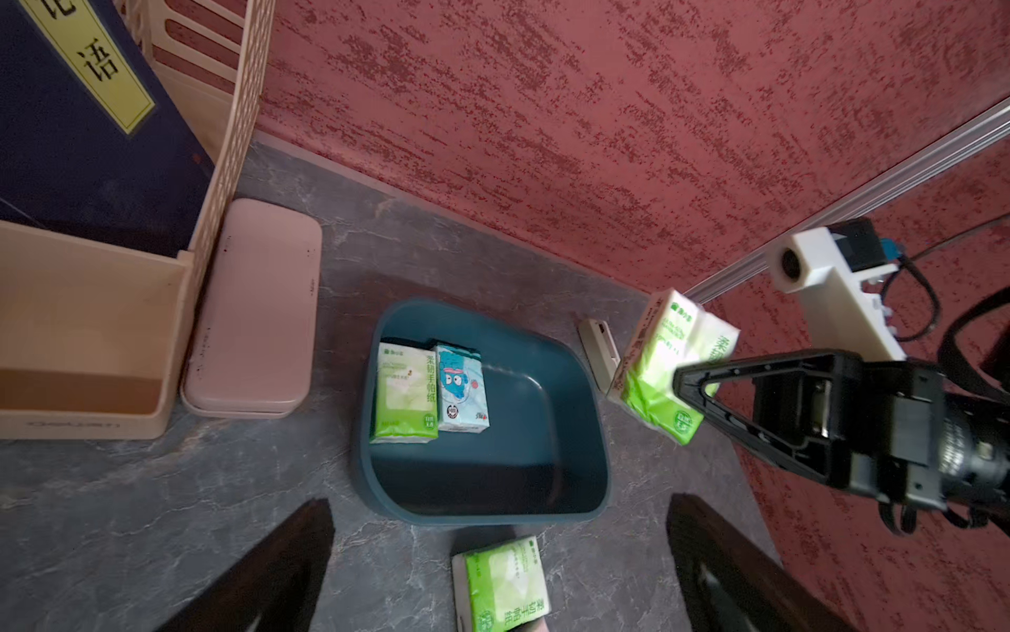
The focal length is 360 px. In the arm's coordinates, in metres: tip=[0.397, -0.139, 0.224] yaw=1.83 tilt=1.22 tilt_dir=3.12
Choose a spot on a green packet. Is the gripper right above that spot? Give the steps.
Green packet: at (500, 584)
Spot straight below the gripper: (309, 569)
Error right in the picture ≈ 0.134 m
Error up in the picture ≈ -0.007 m
Picture right, in the arm's axes = (cos(yaw), sin(yaw)) = (cos(1.83), sin(1.83)) = (-0.256, 0.967)
Picture up, in the arm's axes = (-sin(yaw), cos(yaw)) = (-0.967, -0.256)
Move = error right * picture right + error up * picture up = 0.134 * (-0.256, 0.967) + (-0.007) * (-0.967, -0.256) = (-0.028, 0.131) m
Target = tip + move = (0.397, -0.139) + (-0.028, 0.131) = (0.369, -0.008) m
Length of the move = sqrt((-0.028)^2 + 0.131^2) = 0.134 m
Lined up (within 0.02 m)? 0.134 >= 0.02, so no
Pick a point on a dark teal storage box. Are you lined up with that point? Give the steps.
Dark teal storage box: at (527, 470)
Spot straight below the gripper: (309, 569)
Error right in the picture ≈ 0.184 m
Error up in the picture ≈ 0.085 m
Picture right, in the arm's axes = (cos(yaw), sin(yaw)) = (cos(1.83), sin(1.83)) = (-0.256, 0.967)
Picture up, in the arm's axes = (-sin(yaw), cos(yaw)) = (-0.967, -0.256)
Move = error right * picture right + error up * picture up = 0.184 * (-0.256, 0.967) + 0.085 * (-0.967, -0.256) = (-0.129, 0.156) m
Target = tip + move = (0.397, -0.139) + (-0.129, 0.156) = (0.268, 0.017) m
Length of the move = sqrt((-0.129)^2 + 0.156^2) = 0.202 m
Lined up (within 0.02 m)? 0.202 >= 0.02, so no
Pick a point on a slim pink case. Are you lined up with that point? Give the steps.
Slim pink case: at (254, 334)
Spot straight below the gripper: (309, 569)
Error right in the picture ≈ -0.080 m
Error up in the picture ≈ 0.123 m
Picture right, in the arm's axes = (cos(yaw), sin(yaw)) = (cos(1.83), sin(1.83)) = (-0.256, 0.967)
Picture up, in the arm's axes = (-sin(yaw), cos(yaw)) = (-0.967, -0.256)
Move = error right * picture right + error up * picture up = -0.080 * (-0.256, 0.967) + 0.123 * (-0.967, -0.256) = (-0.098, -0.109) m
Target = tip + move = (0.397, -0.139) + (-0.098, -0.109) = (0.299, -0.248) m
Length of the move = sqrt((-0.098)^2 + (-0.109)^2) = 0.147 m
Lined up (within 0.02 m)? 0.147 >= 0.02, so no
